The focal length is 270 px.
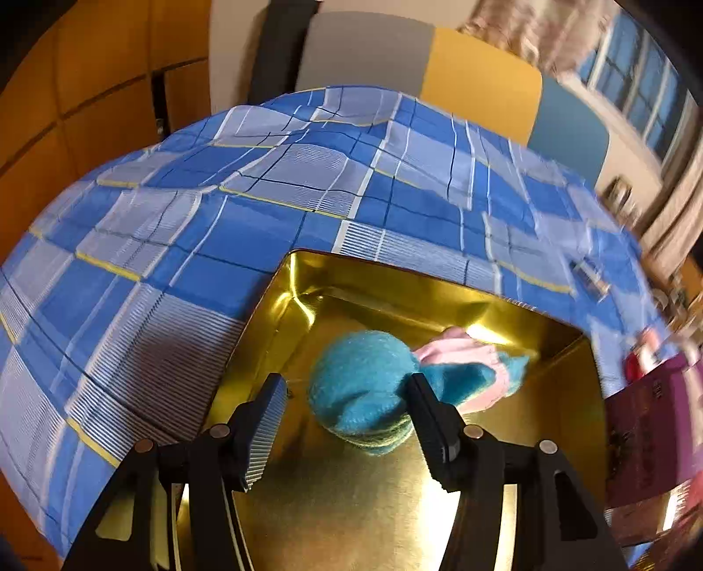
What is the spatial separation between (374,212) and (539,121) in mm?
791

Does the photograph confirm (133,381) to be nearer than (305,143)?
Yes

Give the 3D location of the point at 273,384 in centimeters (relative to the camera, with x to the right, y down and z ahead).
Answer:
(-2.9, 3.2, 10.6)

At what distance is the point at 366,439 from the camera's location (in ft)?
0.369

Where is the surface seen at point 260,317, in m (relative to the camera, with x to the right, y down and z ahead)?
(-0.051, 0.007, 0.159)

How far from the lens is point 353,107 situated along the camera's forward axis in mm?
470

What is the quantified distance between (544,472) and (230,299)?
0.228 m

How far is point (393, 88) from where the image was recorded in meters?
0.586

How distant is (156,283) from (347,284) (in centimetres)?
17.8

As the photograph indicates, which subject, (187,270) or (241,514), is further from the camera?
(187,270)

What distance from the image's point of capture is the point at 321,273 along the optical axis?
0.196 meters

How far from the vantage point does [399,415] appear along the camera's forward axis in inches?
4.22

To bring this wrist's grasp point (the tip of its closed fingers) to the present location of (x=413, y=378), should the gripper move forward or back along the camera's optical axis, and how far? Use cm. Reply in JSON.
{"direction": "back", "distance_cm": 2.2}

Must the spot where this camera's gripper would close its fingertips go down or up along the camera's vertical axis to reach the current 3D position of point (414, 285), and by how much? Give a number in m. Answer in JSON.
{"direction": "up", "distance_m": 0.050}

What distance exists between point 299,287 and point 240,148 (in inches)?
13.20

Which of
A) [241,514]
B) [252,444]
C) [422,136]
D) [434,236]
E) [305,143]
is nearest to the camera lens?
[252,444]

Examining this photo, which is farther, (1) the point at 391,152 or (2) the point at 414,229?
(1) the point at 391,152

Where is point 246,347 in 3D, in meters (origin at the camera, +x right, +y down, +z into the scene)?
(-0.056, 0.023, 0.145)

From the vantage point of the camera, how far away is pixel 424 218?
302 mm

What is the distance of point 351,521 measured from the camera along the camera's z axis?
12.7cm

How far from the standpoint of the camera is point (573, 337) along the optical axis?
18.0 cm

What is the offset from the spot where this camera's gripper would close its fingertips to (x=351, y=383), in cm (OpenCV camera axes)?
(0.3, -0.2, -1.9)

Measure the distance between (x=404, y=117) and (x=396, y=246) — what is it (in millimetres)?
349

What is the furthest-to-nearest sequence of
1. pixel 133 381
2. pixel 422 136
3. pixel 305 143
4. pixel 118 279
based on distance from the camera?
pixel 422 136, pixel 305 143, pixel 118 279, pixel 133 381

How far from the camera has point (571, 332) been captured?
17.6 centimetres

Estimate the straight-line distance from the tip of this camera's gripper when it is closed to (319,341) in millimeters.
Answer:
71

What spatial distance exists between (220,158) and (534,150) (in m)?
0.894
